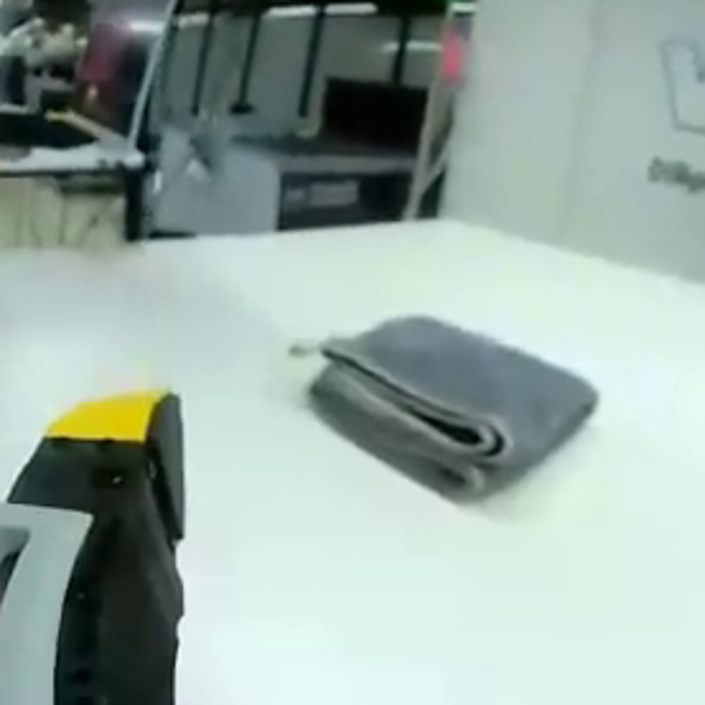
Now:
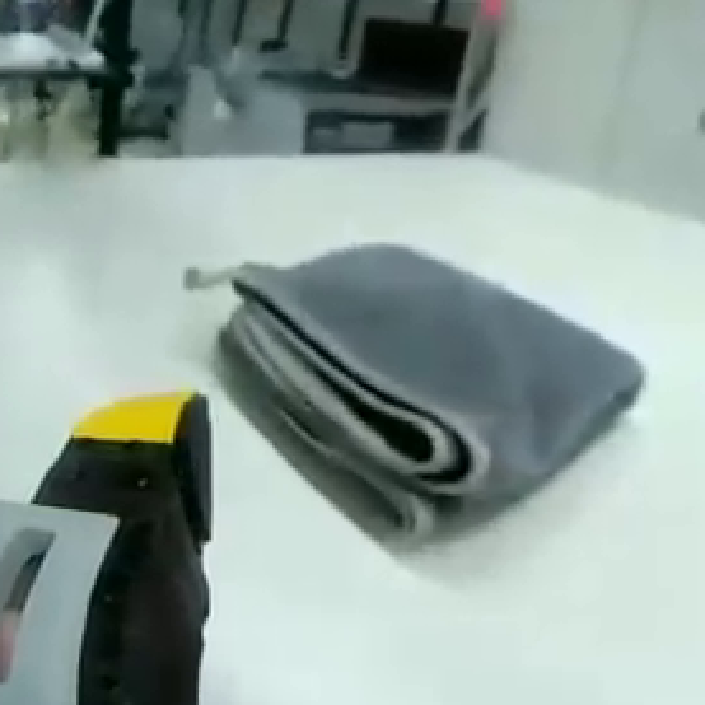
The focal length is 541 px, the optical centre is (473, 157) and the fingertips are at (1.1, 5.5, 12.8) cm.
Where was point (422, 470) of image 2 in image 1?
[476, 450]
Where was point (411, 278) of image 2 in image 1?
[438, 338]
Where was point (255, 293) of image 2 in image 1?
[341, 357]
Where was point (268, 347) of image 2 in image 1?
[359, 390]
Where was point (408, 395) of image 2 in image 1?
[459, 410]
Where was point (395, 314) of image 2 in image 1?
[435, 361]
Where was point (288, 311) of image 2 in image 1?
[367, 366]
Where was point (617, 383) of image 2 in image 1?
[580, 399]
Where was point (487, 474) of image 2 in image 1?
[512, 451]
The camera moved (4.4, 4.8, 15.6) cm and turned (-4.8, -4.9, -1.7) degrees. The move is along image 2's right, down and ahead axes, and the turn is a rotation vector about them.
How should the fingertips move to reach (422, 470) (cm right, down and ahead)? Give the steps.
In image 1: (476, 450)
Lens distortion: significant, but it mostly cancels in the depth
With the camera's turn undone = (476, 450) rotated by (4.8, 4.9, 1.7) degrees = (514, 395)
Shift in x = 514 - 422 = 92 px
Pixels from centre = 514 - 473 = 41 px
Depth = (focal length * move right - pixels from centre * move ahead) / shift = (541 * 4.4 - 41 * 15.6) / 92 = (2380.4 - 639.6) / 92 = 1740.8 / 92 = 18.9 cm
Right of the camera ~ -2.1 cm
Down from the camera ~ 12.5 cm
Offset = (right, down, depth) - fingertips = (-2.1, 12.5, 18.9) - (1.1, 5.5, 12.8) = (-3.2, 7.0, 6.1) cm
Is that point where the fingertips would close? no
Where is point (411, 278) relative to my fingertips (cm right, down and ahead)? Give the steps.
In image 1: (438, 338)
Lens distortion: small
With the camera's turn undone = (438, 338) rotated by (4.8, 4.9, 1.7) degrees = (480, 288)
Shift in x = 480 - 411 = 69 px
Pixels from centre = 480 - 473 = 7 px
Depth = (focal length * move right - pixels from centre * move ahead) / shift = (541 * 4.4 - 7 * 15.6) / 69 = (2380.4 - 109.2) / 69 = 2271.2 / 69 = 32.9 cm
Right of the camera ~ -3.9 cm
Down from the camera ~ 7.6 cm
Offset = (right, down, depth) - fingertips = (-3.9, 7.6, 32.9) - (1.1, 5.5, 12.8) = (-5.0, 2.1, 20.1) cm
Is that point where the fingertips would close? no
